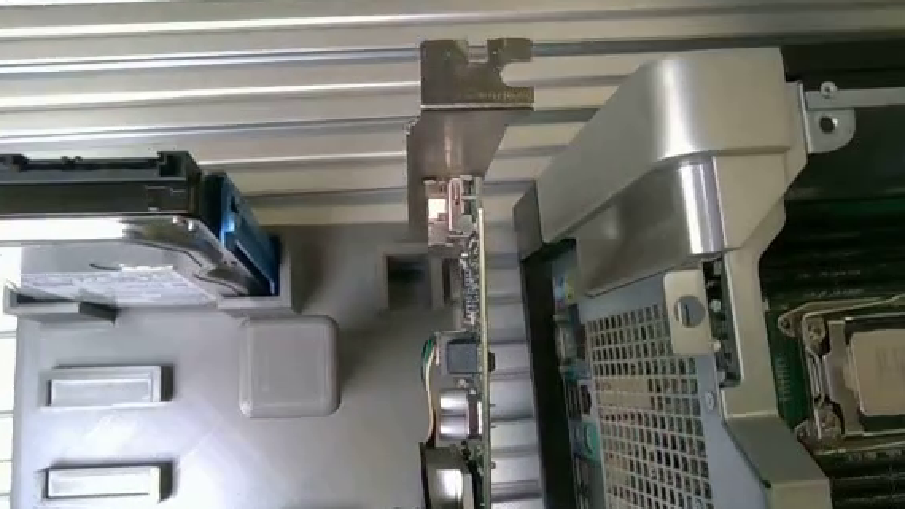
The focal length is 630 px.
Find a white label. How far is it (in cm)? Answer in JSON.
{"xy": [113, 282], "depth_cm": 24.0}
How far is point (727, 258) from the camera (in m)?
0.181
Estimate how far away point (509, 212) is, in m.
0.341
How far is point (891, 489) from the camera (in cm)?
31.0
